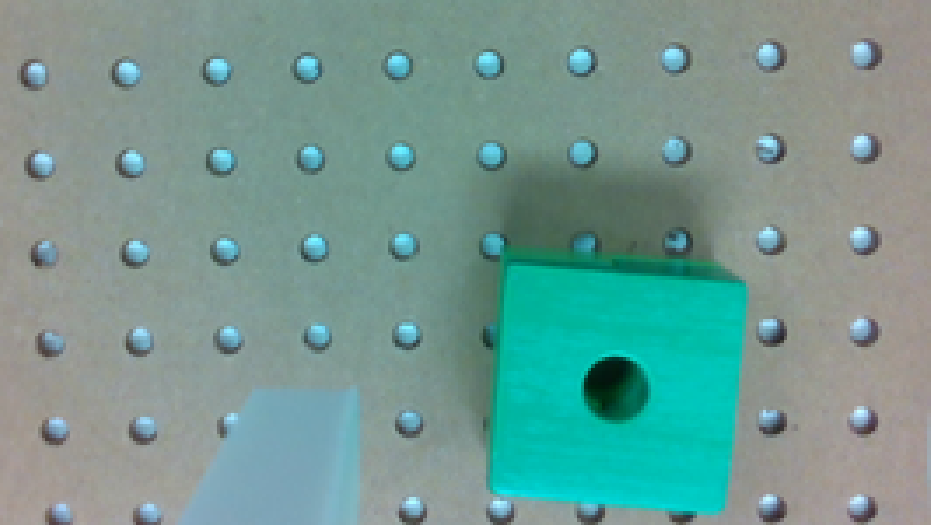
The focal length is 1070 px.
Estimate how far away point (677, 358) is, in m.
0.269
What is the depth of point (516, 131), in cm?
29.6
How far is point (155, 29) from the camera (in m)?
0.297
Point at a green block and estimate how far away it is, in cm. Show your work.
Position in the image: (617, 348)
Endpoints: (608, 503), (625, 262)
Apparent span = sqrt((625 - 608)^2 + (503 - 262)^2) = 242 px
True span: about 6.1 cm
Depth = focal length * true span / apparent span = 1070 * 6.1 / 242 = 27.0 cm
